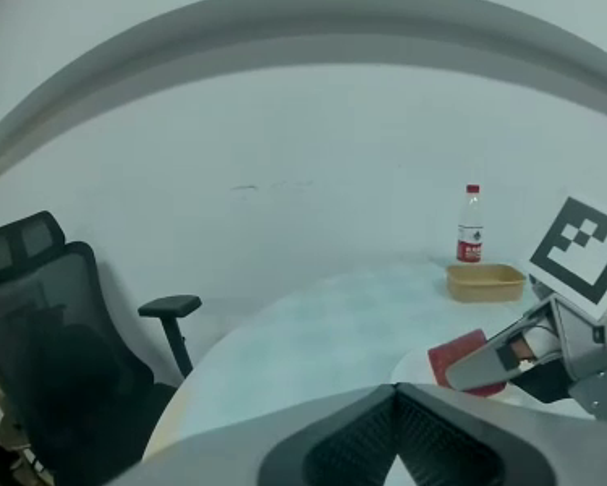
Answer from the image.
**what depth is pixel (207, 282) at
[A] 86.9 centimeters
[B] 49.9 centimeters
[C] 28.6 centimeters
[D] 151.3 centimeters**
A

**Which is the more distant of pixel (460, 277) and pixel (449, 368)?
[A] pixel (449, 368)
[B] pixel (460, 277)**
B

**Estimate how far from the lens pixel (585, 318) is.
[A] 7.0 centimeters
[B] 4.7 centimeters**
A

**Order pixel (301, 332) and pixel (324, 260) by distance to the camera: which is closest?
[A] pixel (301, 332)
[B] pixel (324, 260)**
A

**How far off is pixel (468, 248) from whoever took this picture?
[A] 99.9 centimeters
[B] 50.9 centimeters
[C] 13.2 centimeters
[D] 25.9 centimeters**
B

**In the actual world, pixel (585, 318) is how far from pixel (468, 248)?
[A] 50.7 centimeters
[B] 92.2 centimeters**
A

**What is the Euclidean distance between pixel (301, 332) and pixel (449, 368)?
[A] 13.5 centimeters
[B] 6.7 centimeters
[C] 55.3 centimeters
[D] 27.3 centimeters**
D

